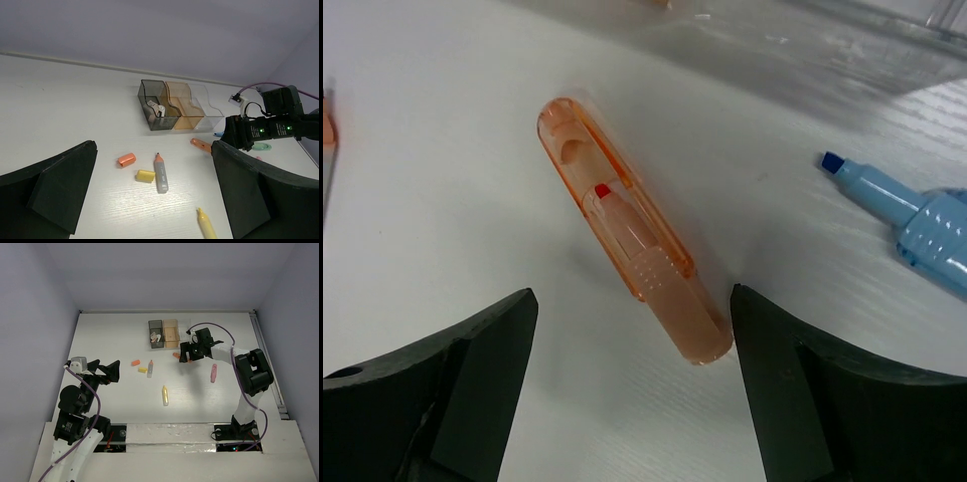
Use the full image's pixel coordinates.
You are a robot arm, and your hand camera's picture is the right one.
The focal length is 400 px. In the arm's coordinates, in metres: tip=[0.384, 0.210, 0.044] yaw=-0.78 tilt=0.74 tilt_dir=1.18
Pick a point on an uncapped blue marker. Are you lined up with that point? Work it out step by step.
Uncapped blue marker: at (912, 216)
Where the gripper would land if it went straight down: (635, 293)
Error right in the image: about 0.089 m
Error up in the image: about 0.031 m
Image right, in the arm's axes = (cos(yaw), sin(yaw)) = (cos(-0.78), sin(-0.78)) = (0.711, -0.703)
Image up, in the arm's axes = (-sin(yaw), cos(yaw)) = (0.703, 0.711)
Move = error right * image right + error up * image up = 0.089 * (0.711, -0.703) + 0.031 * (0.703, 0.711) = (0.085, -0.041) m
Goal = tip + move = (0.384, 0.210) + (0.085, -0.041) = (0.469, 0.169) m
Distance to move = sqrt(0.085^2 + (-0.041)^2) = 0.094 m
Lined up (within 0.02 m)? 0.094 >= 0.02, so no
